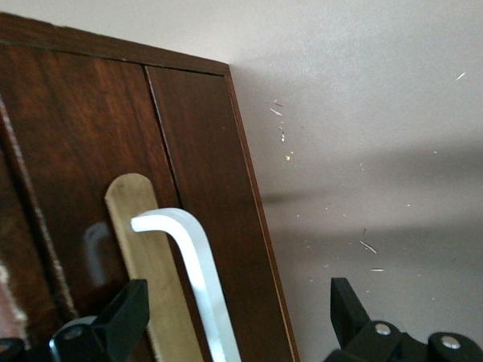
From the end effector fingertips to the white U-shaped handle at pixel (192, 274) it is 3 cm.
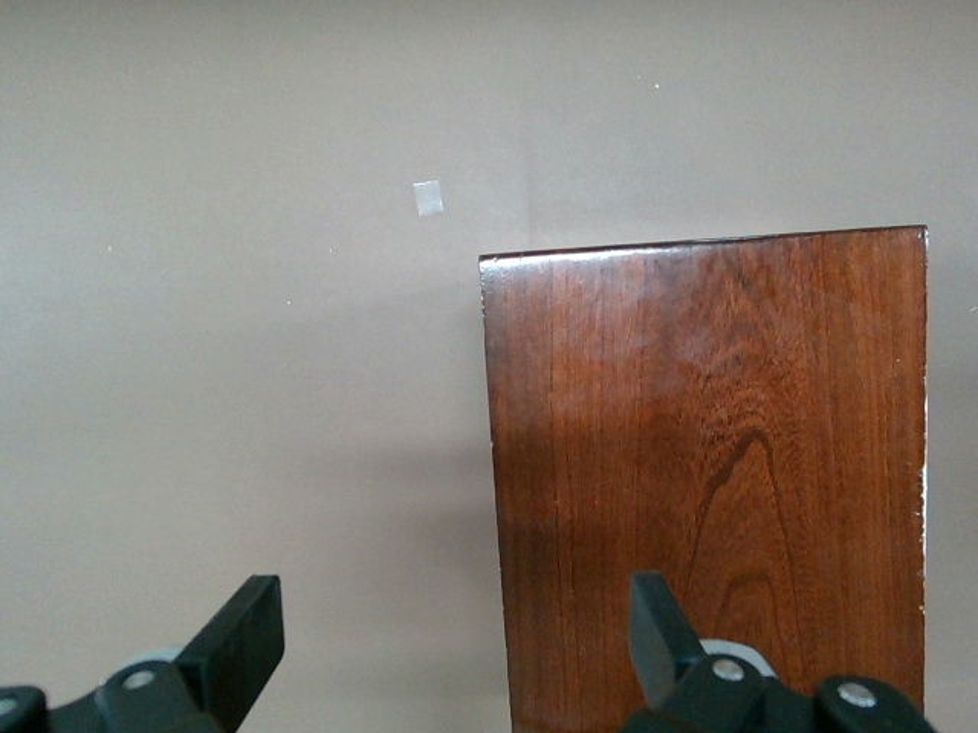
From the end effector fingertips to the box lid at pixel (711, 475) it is 23 cm.
